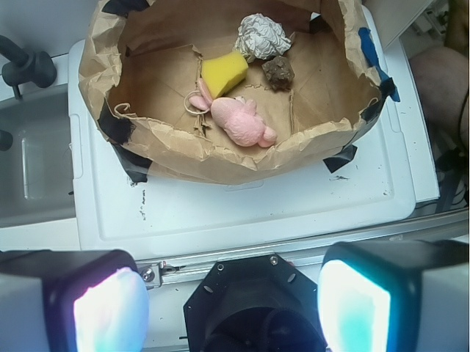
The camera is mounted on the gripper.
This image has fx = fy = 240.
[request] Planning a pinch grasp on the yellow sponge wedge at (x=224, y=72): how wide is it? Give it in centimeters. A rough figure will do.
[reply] 5
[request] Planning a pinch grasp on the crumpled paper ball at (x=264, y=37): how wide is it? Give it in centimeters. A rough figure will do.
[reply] 6
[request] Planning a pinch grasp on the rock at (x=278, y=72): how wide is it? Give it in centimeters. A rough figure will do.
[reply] 3
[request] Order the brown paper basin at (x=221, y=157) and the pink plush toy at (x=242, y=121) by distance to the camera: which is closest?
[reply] brown paper basin
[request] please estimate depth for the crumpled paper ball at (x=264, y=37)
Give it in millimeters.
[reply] 257
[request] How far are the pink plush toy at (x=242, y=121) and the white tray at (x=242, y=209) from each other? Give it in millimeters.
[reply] 102
